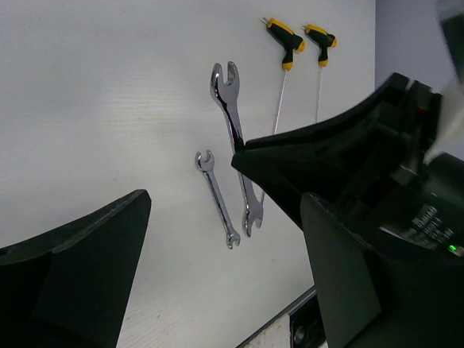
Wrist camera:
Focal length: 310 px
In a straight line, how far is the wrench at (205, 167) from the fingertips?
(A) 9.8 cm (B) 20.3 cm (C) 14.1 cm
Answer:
B
